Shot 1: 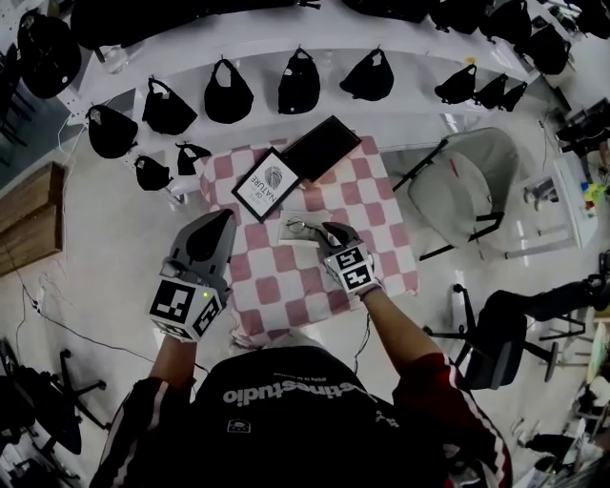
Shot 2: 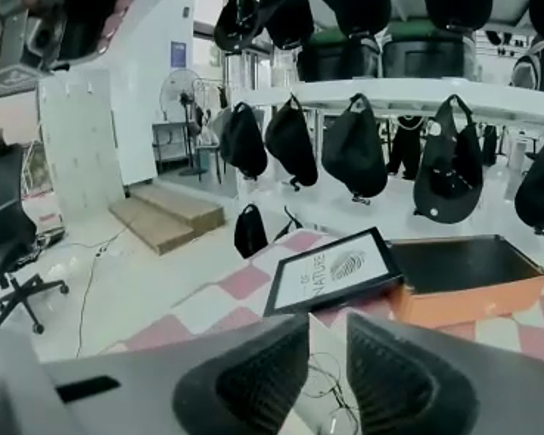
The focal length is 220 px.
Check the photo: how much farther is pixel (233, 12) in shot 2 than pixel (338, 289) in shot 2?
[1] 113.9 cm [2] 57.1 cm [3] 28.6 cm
[3] 28.6 cm
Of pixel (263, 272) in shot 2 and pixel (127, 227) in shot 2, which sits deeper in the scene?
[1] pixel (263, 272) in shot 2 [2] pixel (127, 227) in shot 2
[2] pixel (127, 227) in shot 2
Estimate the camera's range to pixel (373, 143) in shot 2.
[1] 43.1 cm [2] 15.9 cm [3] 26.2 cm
[1] 43.1 cm
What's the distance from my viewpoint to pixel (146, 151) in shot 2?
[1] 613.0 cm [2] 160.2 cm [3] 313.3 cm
[3] 313.3 cm
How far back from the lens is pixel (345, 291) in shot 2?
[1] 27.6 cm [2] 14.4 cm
[1] 27.6 cm
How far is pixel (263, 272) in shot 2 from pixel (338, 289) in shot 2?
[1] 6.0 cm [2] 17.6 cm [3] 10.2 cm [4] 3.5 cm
[2] 17.6 cm
